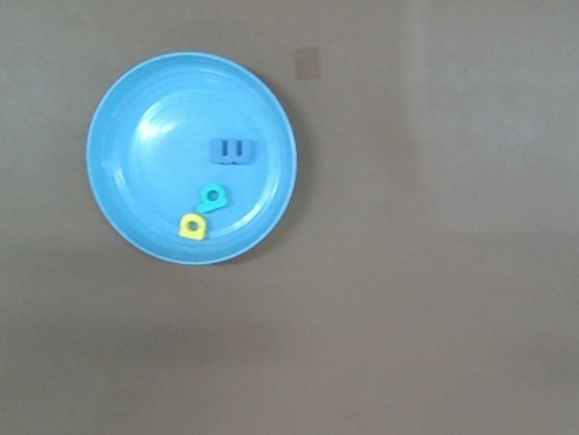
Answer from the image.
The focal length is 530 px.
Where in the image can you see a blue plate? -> (135, 172)
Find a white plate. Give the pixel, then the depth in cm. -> no white plate in view
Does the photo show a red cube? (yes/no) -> no
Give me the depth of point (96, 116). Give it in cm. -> 51.4 cm
